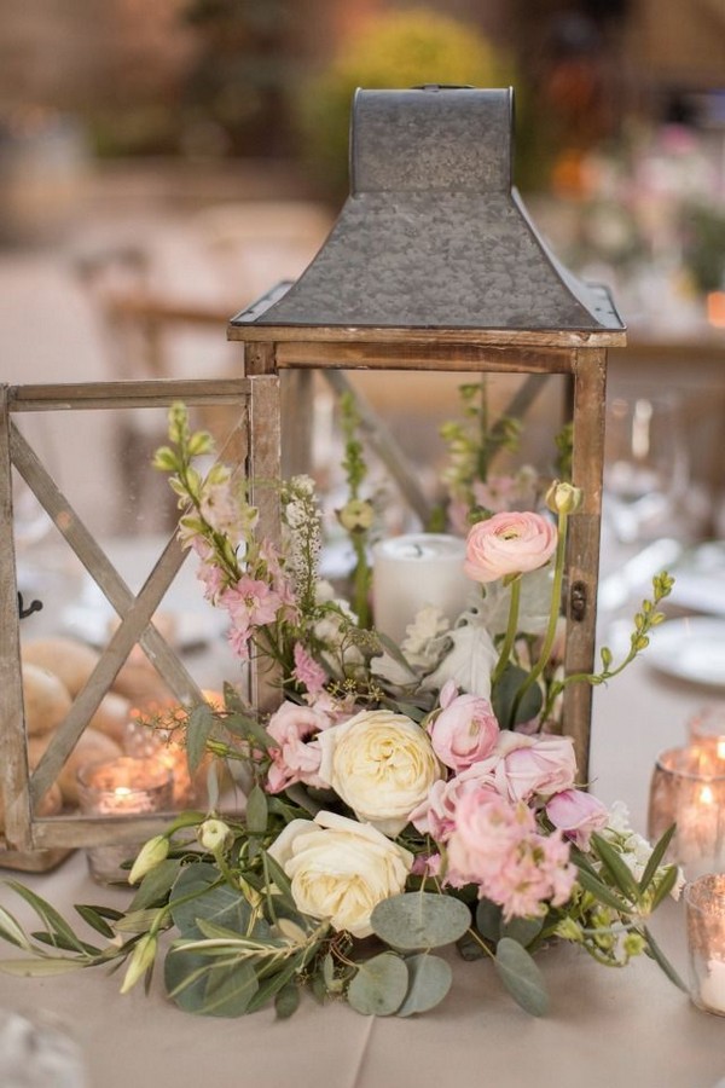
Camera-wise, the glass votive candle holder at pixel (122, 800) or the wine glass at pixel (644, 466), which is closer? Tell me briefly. Should be the glass votive candle holder.
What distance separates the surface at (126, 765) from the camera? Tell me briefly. 121.4 centimeters or so.
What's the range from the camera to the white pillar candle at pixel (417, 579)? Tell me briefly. 121.0 centimeters from the camera.
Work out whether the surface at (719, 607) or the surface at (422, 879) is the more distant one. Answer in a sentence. The surface at (719, 607) lies farther out.
